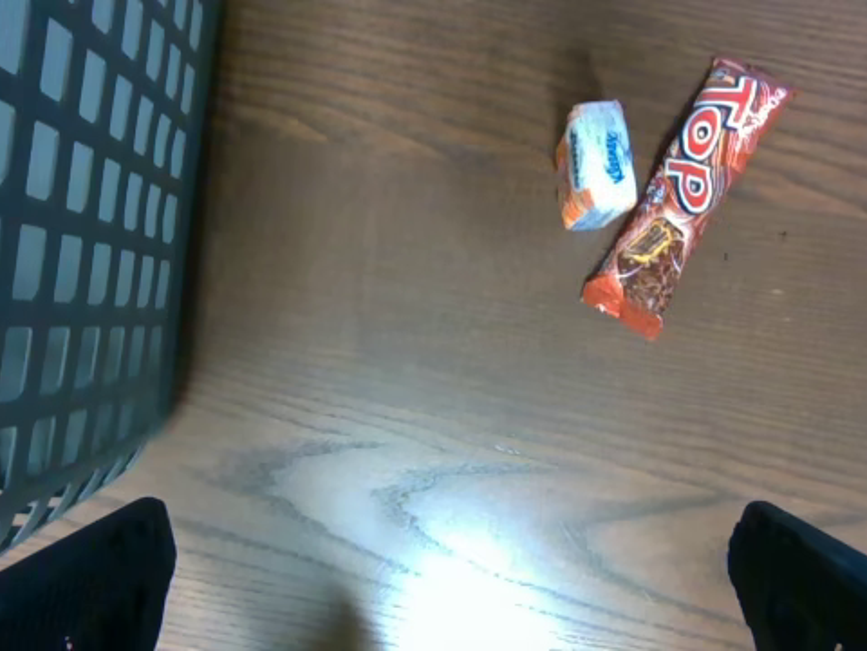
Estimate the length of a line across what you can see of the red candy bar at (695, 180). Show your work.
Actual size ≈ 16.8 cm
Endpoints: (616, 318), (759, 70)
Size in the image = sqrt((759 - 616)^2 + (318 - 70)^2) = 286 px
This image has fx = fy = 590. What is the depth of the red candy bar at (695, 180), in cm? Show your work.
Depth = focal length * actual size / size in the image = 590 * 16.8 / 286 = 34.7 cm
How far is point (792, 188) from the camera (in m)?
0.358
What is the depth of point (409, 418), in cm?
36.5
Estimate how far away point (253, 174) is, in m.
0.370
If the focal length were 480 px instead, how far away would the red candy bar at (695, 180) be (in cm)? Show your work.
Depth = focal length * actual size / size in the image = 480 * 16.8 / 286 = 28.2 cm
